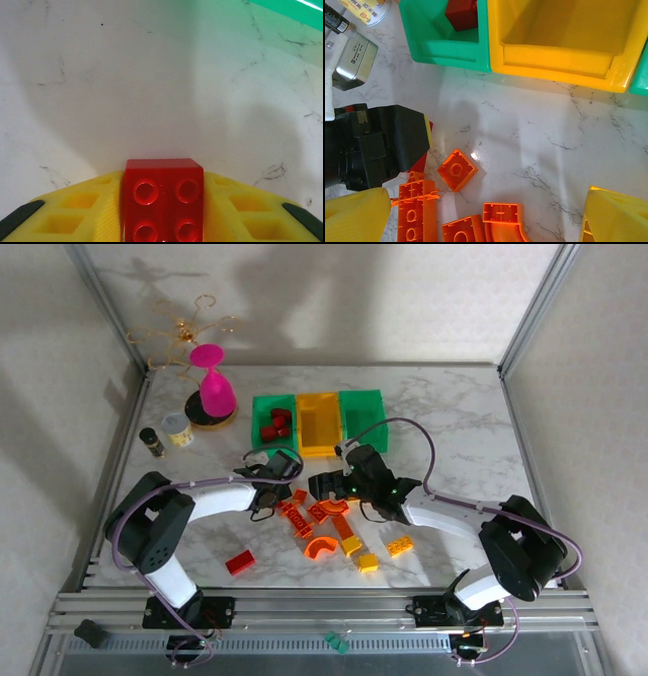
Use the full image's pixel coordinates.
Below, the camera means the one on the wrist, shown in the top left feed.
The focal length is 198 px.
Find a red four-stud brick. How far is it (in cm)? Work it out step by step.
Pixel: (164, 202)
Edge pixels: (124, 200), (203, 200)
Size in the image = 203 − 124 = 79 px
Physical size ≈ 3.2 cm
Depth = focal length × physical size ÷ size in the image = 198 × 3.2 ÷ 79 = 8.0 cm
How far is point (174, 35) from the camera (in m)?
0.10
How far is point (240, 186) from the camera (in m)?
0.07
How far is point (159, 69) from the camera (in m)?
0.10
